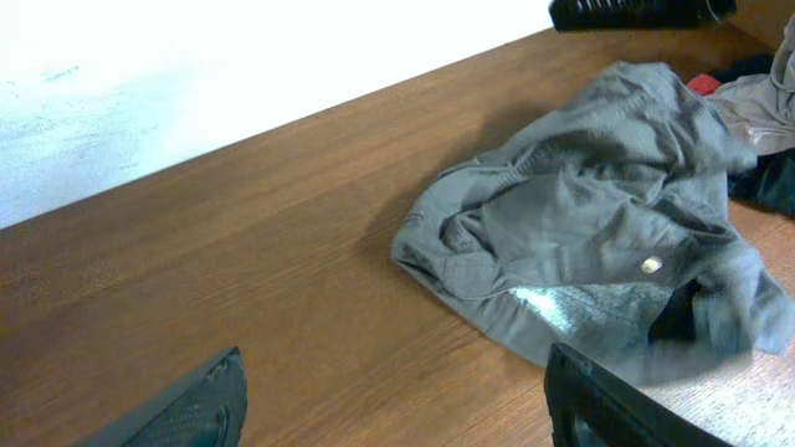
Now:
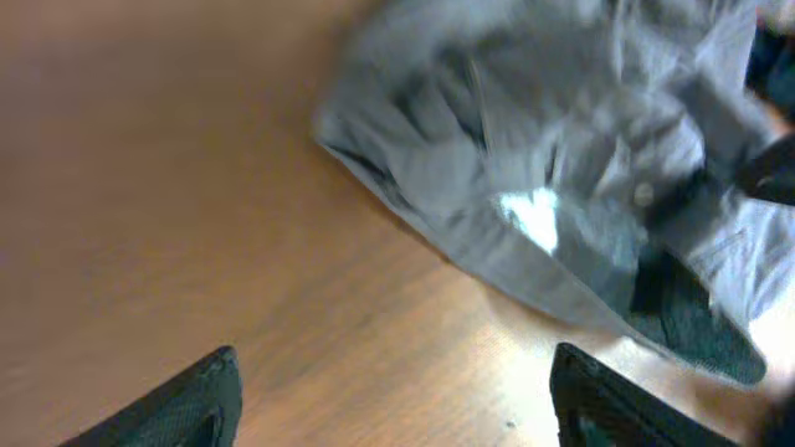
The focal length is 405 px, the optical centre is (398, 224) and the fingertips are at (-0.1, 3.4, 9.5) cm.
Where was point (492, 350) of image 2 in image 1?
[523, 404]
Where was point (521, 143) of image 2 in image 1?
[520, 254]
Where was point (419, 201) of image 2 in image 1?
[457, 293]
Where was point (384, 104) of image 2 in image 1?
[428, 235]
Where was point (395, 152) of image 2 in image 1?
[439, 262]
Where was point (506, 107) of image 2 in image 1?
[503, 233]
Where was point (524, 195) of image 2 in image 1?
[537, 289]
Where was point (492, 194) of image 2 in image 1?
[508, 286]
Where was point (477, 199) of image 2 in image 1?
[499, 290]
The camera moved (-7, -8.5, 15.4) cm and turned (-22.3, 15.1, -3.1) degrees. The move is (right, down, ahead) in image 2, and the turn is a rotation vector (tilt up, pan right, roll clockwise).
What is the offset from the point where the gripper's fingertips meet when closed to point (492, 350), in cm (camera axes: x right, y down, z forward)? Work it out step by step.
Match in image 1: (523, 404)
Lens distortion: small
With the camera's turn undone = (523, 404) rotated by (22.3, -15.1, 3.1) degrees = (401, 235)
Disparity in y = 235 - 350 = -115 px
Pixels from centre = 235 - 224 = 11 px
Depth = (focal length * move down - pixels from centre * move ahead) / disparity = (405 * (-8.5) - 11 * 15.4) / (-115) = (-3442.5 - 169.4) / (-115) = -3611.9 / (-115) = 31.4 cm
Right of the camera = (x - centre x) * depth / focal length = (492 - 398) * 31.4 / 405 = 7.3 cm
Down from the camera = (y - centre y) * depth / focal length = (350 - 224) * 31.4 / 405 = 9.8 cm
Offset = (right, down, depth) - fingertips = (7.3, 9.8, 31.4) - (-0.1, 3.4, 9.5) = (7.4, 6.4, 21.9) cm
Between the fingers? no
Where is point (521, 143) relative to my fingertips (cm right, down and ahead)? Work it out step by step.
Match in image 1: (520, 254)
Lens distortion: small
With the camera's turn undone = (520, 254) rotated by (22.3, -15.1, 3.1) degrees = (414, 97)
Disparity in x = 414 - 521 = -107 px
Pixels from centre = 414 - 398 = 16 px
Depth = (focal length * move right - pixels from centre * move ahead) / disparity = (405 * (-7) - 16 * 15.4) / (-107) = (-2835 - 246.4) / (-107) = -3081.4 / (-107) = 28.8 cm
Right of the camera = (x - centre x) * depth / focal length = (521 - 398) * 28.8 / 405 = 8.7 cm
Down from the camera = (y - centre y) * depth / focal length = (143 - 224) * 28.8 / 405 = -5.8 cm
Offset = (right, down, depth) - fingertips = (8.7, -5.8, 28.8) - (-0.1, 3.4, 9.5) = (8.8, -9.2, 19.3) cm
Between the fingers? no
